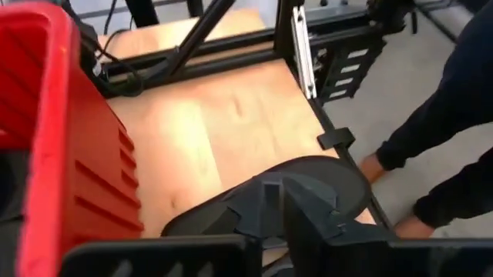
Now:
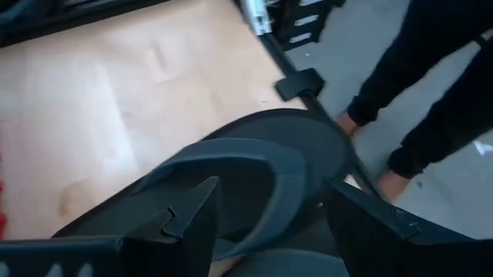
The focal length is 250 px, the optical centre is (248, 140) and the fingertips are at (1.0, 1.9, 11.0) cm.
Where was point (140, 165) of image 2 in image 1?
[223, 183]
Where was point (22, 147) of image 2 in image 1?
[148, 161]
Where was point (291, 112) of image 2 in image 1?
[327, 159]
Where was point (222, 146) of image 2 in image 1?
[280, 177]
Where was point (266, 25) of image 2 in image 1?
[314, 91]
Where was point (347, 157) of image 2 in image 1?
[365, 195]
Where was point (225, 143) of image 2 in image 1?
[282, 175]
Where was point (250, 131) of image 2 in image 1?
[299, 169]
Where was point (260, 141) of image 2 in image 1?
[307, 177]
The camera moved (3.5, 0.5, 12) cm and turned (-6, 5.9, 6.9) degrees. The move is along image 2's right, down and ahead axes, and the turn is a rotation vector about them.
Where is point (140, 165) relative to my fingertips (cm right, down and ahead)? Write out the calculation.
Same point in image 1: (223, 183)
Lens distortion: small
Without the rotation = (223, 183) rotated by (6, -5.9, -6.9) degrees = (201, 161)
Shift in x = 201 - 140 = 61 px
Pixels from centre = 201 - 248 = -47 px
Depth = (focal length * move right - pixels from centre * move ahead) / shift = (250 * 3.5 - (-47) * 12) / 61 = (875 - (-564)) / 61 = 1439 / 61 = 23.6 cm
Right of the camera = (x - centre x) * depth / focal length = (140 - 248) * 23.6 / 250 = -10.2 cm
Down from the camera = (y - centre y) * depth / focal length = (165 - 140) * 23.6 / 250 = 2.4 cm
From the fingertips = (right, down, depth) - fingertips = (-10.2, 2.4, 23.6) - (1.0, 1.9, 11.0) = (-11.2, 0.5, 12.6) cm
Between the fingers? no
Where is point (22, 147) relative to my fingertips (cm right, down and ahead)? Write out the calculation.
Same point in image 1: (148, 161)
Lens distortion: small
Without the rotation = (148, 161) rotated by (6, -5.9, -6.9) degrees = (119, 149)
Shift in x = 119 - 22 = 97 px
Pixels from centre = 119 - 248 = -129 px
Depth = (focal length * move right - pixels from centre * move ahead) / shift = (250 * 3.5 - (-129) * 12) / 97 = (875 - (-1548)) / 97 = 2423 / 97 = 25.0 cm
Right of the camera ≈ -22.9 cm
Down from the camera ≈ 0.7 cm
From the fingertips = (right, down, depth) - fingertips = (-22.9, 0.7, 25.0) - (1.0, 1.9, 11.0) = (-23.9, -1.2, 14.0) cm
Between the fingers? no
